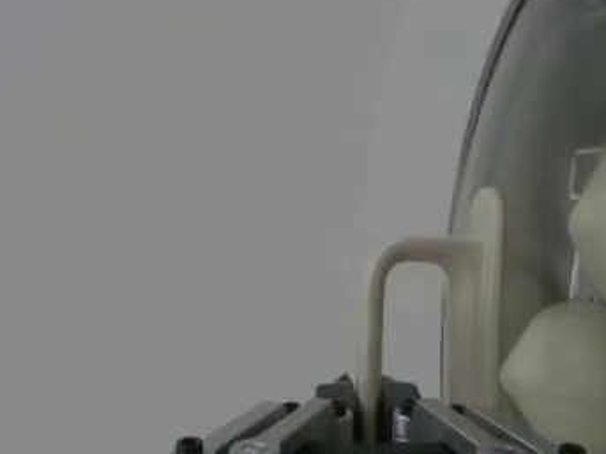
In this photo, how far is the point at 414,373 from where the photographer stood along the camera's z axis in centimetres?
52.2

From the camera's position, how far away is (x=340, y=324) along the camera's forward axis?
0.527 meters

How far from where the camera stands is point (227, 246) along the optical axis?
1.769 ft

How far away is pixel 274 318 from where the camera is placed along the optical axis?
530mm

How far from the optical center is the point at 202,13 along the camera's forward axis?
51.6 cm

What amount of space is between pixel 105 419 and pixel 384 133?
35.6cm

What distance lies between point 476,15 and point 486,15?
0.033 feet

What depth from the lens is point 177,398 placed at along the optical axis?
1.724 ft

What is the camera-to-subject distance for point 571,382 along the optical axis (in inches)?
9.90

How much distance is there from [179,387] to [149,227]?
148 millimetres

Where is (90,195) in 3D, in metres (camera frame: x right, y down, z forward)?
(-0.192, -0.028, 0.544)

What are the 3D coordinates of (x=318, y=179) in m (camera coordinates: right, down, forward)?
(0.015, -0.042, 0.519)

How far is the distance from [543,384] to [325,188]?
0.960 feet

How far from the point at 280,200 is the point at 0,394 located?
0.306m

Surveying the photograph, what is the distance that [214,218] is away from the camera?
54.2cm

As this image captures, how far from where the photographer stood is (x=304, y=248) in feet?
1.752

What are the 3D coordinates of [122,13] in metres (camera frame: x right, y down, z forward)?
(-0.156, -0.186, 0.522)

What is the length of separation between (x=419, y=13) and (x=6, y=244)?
1.411 feet
